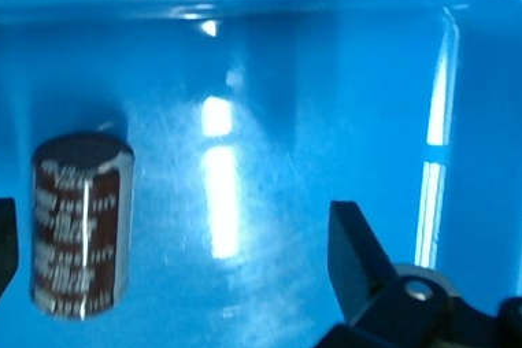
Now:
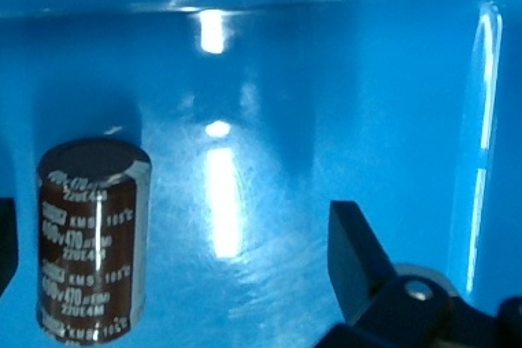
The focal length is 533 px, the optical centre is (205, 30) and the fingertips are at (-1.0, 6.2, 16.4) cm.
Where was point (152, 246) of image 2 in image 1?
[136, 232]
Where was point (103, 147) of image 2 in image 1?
[92, 141]
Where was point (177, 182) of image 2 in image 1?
[160, 174]
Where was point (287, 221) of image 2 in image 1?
[260, 211]
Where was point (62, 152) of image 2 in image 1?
[55, 144]
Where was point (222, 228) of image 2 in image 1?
[201, 216]
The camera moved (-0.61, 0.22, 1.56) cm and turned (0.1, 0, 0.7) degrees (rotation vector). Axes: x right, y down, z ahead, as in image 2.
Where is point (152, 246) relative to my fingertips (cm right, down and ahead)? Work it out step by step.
In image 1: (136, 232)
Lens distortion: small
Corrected for the turn = (136, 232) rotated by (-0.1, 0, -0.7) degrees = (138, 234)
Parallax in x = 138 − 152 = -14 px
Pixels from centre = 138 − 205 = -67 px
Depth = (focal length × move right − pixels from centre × move ahead) / parallax = (533 × (-0.61) − (-67) × 1.56) / (-14) = (-325.13 − (-104.52)) / (-14) = -220.61 / (-14) = 15.8 cm
Right of the camera = (x − centre x) × depth / focal length = (152 − 205) × 15.8 / 533 = -1.6 cm
Down from the camera = (y − centre y) × depth / focal length = (246 − 30) × 15.8 / 533 = 6.4 cm
Offset = (right, down, depth) − fingertips = (-1.6, 6.4, 15.8) − (-1.0, 6.2, 16.4) = (-0.6, 0.2, -0.6) cm
Would the fingertips close on that exact spot? yes
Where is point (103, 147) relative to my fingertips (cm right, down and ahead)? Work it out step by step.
In image 1: (92, 141)
Lens distortion: small
Corrected for the turn = (92, 141) rotated by (-0.1, 0, -0.7) degrees = (93, 143)
Parallax in x = 93 − 103 = -10 px
Pixels from centre = 93 − 205 = -112 px
Depth = (focal length × move right − pixels from centre × move ahead) / parallax = (533 × (-0.61) − (-112) × 1.56) / (-10) = (-325.13 − (-174.72)) / (-10) = -150.41 / (-10) = 15.0 cm
Right of the camera = (x − centre x) × depth / focal length = (103 − 205) × 15.0 / 533 = -2.9 cm
Down from the camera = (y − centre y) × depth / focal length = (147 − 30) × 15.0 / 533 = 3.3 cm
Offset = (right, down, depth) − fingertips = (-2.9, 3.3, 15.0) − (-1.0, 6.2, 16.4) = (-1.9, -2.9, -1.4) cm
Would the fingertips close on that exact spot? no
